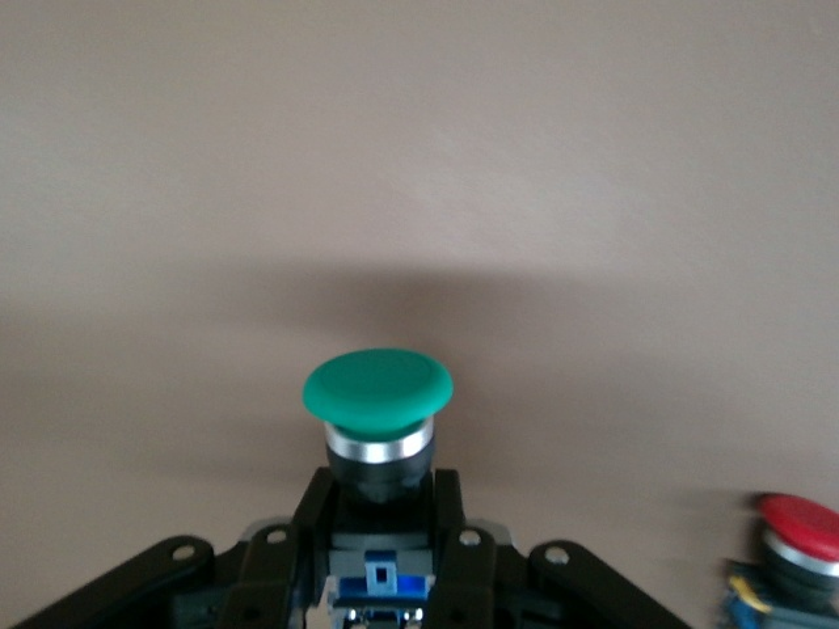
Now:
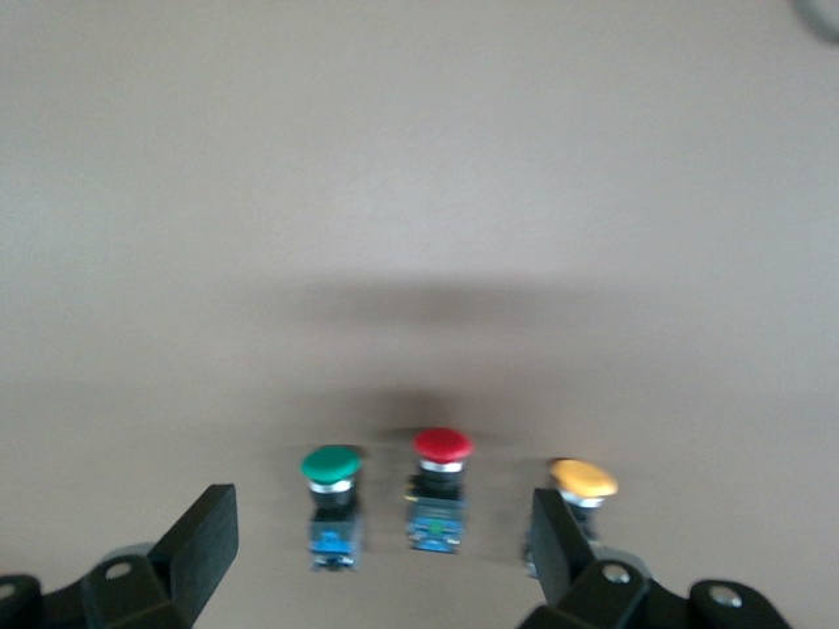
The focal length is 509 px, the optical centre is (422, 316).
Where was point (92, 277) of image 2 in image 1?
[271, 216]
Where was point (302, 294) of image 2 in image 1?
[600, 269]
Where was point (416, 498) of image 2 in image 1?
[766, 606]
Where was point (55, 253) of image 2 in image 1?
[218, 176]
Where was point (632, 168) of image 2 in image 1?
out of view
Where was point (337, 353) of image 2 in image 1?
[641, 364]
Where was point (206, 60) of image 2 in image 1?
out of view
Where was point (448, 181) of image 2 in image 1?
out of view
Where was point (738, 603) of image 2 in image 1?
on the gripper
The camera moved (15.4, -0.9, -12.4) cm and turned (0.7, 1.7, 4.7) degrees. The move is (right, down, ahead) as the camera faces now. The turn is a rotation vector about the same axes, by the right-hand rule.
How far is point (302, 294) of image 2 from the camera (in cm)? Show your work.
Same point in image 1: (600, 269)
Lens distortion: small
With the camera's turn undone = (600, 269) rotated by (-0.7, -1.7, -4.7) degrees = (579, 262)
Parallax in x = 579 − 302 = 277 px
Pixels from centre = 579 − 422 = 157 px
Depth = (focal length × move right − pixels from centre × move ahead) / parallax = (509 × 15.4 − 157 × (-12.4)) / 277 = (7838.6 − (-1946.8)) / 277 = 9785.4 / 277 = 35.3 cm
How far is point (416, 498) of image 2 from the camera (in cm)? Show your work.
Same point in image 1: (766, 606)
Lens distortion: small
With the camera's turn undone = (766, 606) rotated by (-0.7, -1.7, -4.7) degrees = (769, 580)
Parallax in x = 769 − 416 = 353 px
Pixels from centre = 769 − 422 = 347 px
Depth = (focal length × move right − pixels from centre × move ahead) / parallax = (509 × 15.4 − 347 × (-12.4)) / 353 = (7838.6 − (-4302.8)) / 353 = 12141.4 / 353 = 34.4 cm
